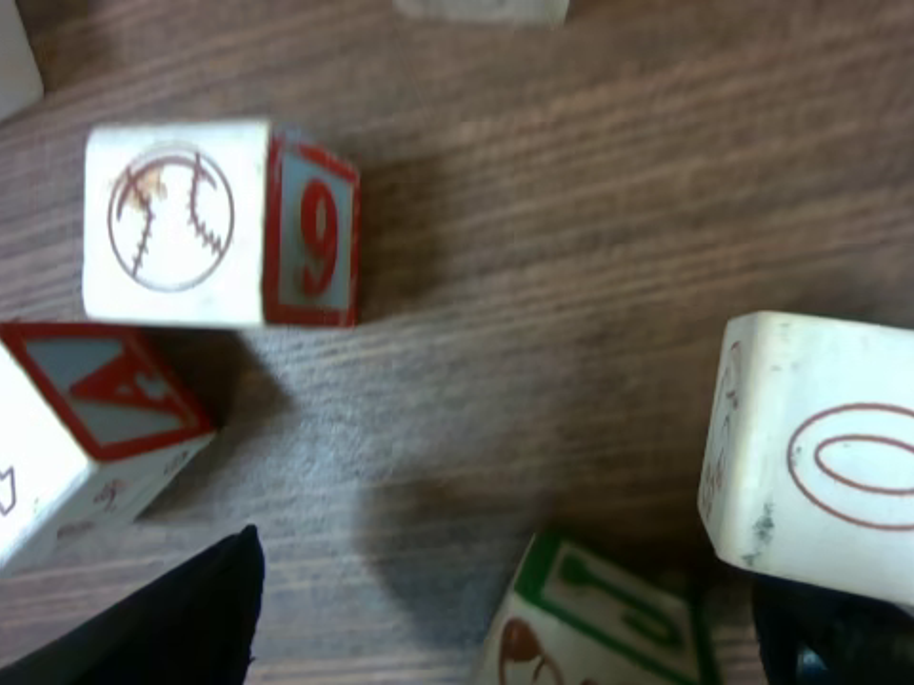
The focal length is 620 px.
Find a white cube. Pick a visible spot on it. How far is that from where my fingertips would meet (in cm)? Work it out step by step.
Where the fingertips would meet: at (506, 567), depth ~ 9.5 cm
White cube: at (219, 227), depth ~ 8.7 cm
Forward = object depth - fingertip depth = 8.7 - 9.5 = -0.8 cm
Right of the fingertips ~ -4.1 cm
Down from the fingertips ~ -5.1 cm
Straight-line distance = sqrt(forward**2 + right**2 + down**2) = sqrt((-0.8)**2 + (-4.1)**2 + (-5.1)**2) = 6.6 cm
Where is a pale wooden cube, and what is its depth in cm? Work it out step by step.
Location: (876, 425)
Edges: (843, 590), (893, 330)
Apparent span = sqrt((893 - 843)**2 + (590 - 330)**2) = 265 px
Real span ~ 3.0 cm
Depth = focal length * real span / apparent span = 620 * 3.0 / 265 = 7.0 cm
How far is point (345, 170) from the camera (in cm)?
10.7
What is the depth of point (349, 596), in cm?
11.7
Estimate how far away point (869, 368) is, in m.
0.07
